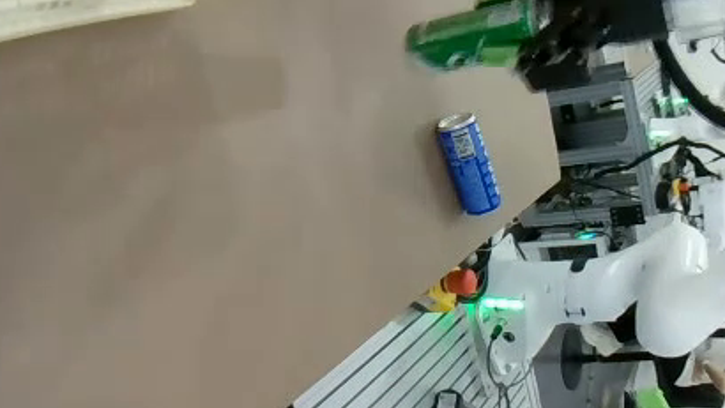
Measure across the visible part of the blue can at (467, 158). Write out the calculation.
Real span ≈ 13.7 cm
Opposite edges: (453, 115), (485, 212)
Apparent span = √((485 - 453)² + (212 - 115)²) = 102 px
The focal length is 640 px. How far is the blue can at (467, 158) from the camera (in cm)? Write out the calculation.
Distance from the camera = focal length × real span / apparent span = 640 × 13.7 / 102 = 86.0 cm
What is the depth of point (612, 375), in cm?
432.7
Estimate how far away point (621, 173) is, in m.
2.850
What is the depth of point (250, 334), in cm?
53.5
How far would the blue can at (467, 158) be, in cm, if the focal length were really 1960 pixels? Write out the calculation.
Distance from the camera = focal length × real span / apparent span = 1960 × 13.7 / 102 = 263.3 cm
